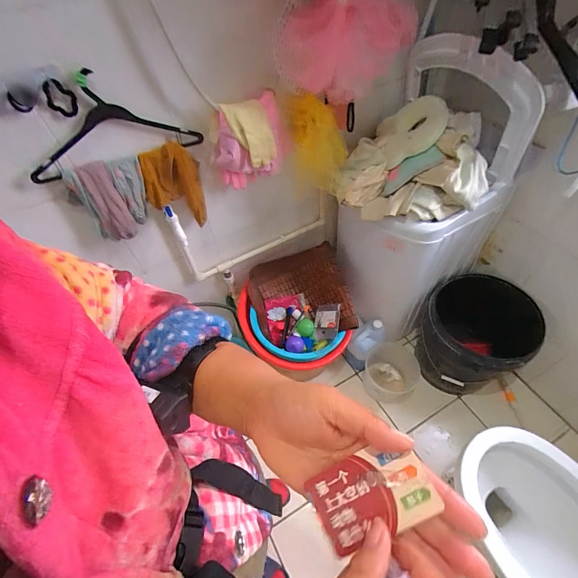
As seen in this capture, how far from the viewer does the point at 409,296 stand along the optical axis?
1372 millimetres

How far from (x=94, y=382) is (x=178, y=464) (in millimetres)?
104

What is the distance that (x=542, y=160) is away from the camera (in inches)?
37.41

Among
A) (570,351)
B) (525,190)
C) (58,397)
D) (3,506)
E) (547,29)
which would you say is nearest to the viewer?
(3,506)

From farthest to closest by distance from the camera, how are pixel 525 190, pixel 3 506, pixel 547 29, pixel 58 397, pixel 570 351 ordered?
pixel 570 351
pixel 525 190
pixel 547 29
pixel 58 397
pixel 3 506

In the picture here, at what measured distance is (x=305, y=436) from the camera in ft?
0.752

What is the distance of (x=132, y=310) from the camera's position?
336 millimetres

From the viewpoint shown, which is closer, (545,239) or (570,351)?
(545,239)

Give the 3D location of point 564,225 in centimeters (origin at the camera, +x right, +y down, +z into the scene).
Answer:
(89.3, -20.7, 104.8)

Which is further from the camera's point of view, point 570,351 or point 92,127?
point 570,351

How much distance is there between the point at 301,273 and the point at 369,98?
26.02 inches

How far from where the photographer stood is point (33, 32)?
0.605 metres

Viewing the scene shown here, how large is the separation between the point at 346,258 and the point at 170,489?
1151 millimetres

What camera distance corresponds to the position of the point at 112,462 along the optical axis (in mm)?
227

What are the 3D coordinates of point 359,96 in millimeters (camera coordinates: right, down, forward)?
(185, -502, 843)

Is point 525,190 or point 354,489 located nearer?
point 354,489

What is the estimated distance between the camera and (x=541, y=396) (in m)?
1.357

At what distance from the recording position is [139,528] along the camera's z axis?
22.8cm

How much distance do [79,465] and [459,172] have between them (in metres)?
0.991

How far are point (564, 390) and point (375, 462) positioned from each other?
4.914 feet

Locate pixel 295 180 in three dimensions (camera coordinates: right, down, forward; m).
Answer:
(0.023, -0.385, 1.143)

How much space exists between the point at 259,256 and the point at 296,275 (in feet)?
0.557

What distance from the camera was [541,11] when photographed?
0.714 m
